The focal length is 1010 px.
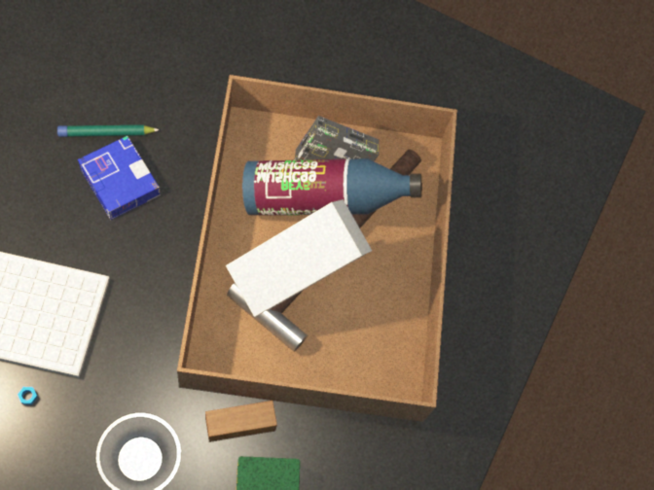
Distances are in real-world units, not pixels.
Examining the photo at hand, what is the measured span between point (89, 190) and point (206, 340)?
10.10 inches

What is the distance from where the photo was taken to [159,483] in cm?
115.2

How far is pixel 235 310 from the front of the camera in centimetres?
125.8

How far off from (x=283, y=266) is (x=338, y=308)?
13.3cm

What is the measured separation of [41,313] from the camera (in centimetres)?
121.8

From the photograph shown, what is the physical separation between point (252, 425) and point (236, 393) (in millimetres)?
53

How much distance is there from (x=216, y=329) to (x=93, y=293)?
15.7 centimetres

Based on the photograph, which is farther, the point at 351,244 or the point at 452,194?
the point at 452,194

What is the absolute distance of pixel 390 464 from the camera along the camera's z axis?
120.7 cm

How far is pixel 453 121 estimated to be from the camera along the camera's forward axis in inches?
51.74

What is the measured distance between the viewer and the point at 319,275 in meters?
1.159

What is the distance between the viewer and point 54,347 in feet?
3.949

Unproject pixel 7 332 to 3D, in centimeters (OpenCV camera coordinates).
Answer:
(-38.3, 10.5, 120.1)

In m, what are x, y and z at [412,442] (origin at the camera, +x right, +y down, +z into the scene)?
(0.103, 0.240, 1.220)

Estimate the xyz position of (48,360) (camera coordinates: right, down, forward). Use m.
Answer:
(-0.332, 0.137, 1.196)

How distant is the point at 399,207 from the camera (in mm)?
1338

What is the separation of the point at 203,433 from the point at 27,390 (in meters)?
0.214

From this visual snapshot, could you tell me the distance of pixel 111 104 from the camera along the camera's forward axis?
1354mm

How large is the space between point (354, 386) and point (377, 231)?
0.211m
